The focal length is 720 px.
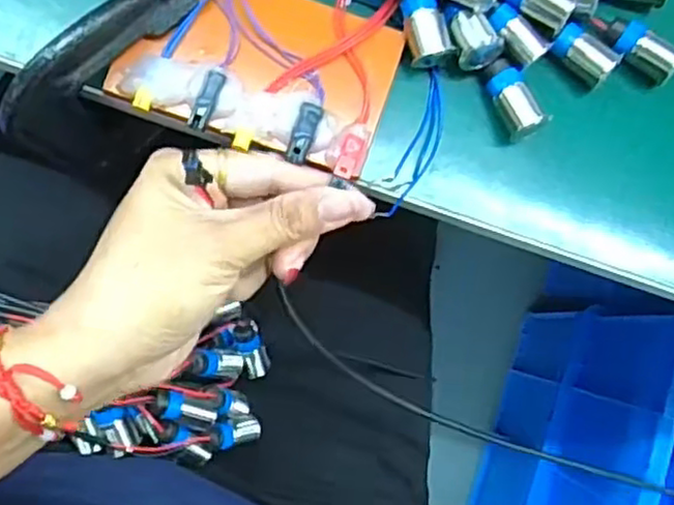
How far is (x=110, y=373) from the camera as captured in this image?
0.284 metres

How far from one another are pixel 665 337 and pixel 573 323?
23.6 centimetres

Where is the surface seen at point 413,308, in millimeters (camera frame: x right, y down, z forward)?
(57, 42, 531)

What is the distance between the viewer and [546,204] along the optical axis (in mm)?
328

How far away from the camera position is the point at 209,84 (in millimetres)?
306

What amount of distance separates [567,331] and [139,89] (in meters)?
0.729

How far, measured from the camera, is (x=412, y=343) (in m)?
0.526

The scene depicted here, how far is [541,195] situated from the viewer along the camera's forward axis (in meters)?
0.329

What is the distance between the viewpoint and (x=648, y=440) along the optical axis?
644mm

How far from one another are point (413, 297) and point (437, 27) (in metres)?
0.257

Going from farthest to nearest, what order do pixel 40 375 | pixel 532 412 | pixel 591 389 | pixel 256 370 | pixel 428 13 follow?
pixel 532 412
pixel 591 389
pixel 256 370
pixel 428 13
pixel 40 375

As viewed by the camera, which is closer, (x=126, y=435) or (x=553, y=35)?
(x=553, y=35)

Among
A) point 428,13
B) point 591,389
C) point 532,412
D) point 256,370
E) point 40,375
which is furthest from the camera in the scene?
point 532,412

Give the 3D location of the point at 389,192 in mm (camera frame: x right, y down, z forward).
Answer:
(24, -27, 327)

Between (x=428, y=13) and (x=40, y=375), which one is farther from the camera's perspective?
(x=428, y=13)

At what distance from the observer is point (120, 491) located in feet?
1.273

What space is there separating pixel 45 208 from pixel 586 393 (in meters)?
0.605

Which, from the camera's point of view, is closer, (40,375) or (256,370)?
(40,375)

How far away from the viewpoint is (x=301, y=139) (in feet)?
1.006

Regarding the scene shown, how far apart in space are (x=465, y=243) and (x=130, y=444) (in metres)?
0.734

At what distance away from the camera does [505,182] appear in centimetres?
33.0

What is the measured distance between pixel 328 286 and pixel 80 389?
25.4cm

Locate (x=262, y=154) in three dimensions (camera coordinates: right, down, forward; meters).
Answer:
(-0.032, -0.042, 0.310)
